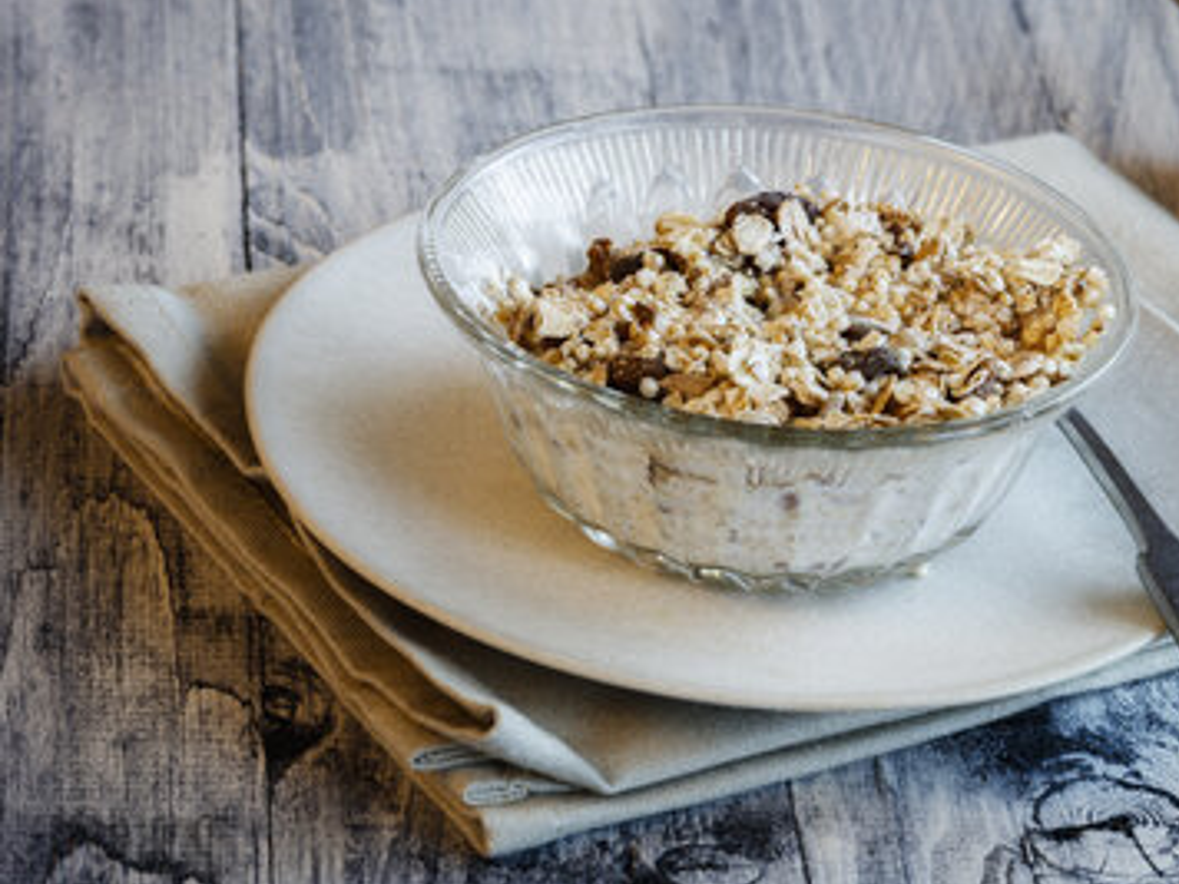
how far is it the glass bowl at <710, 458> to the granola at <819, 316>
about 5.3 centimetres
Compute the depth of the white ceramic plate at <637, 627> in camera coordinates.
about 57.0 centimetres
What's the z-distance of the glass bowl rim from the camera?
about 54.6 centimetres
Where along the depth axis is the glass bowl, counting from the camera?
about 55.6 centimetres
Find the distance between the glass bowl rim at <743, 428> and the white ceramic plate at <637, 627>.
about 4.9 centimetres
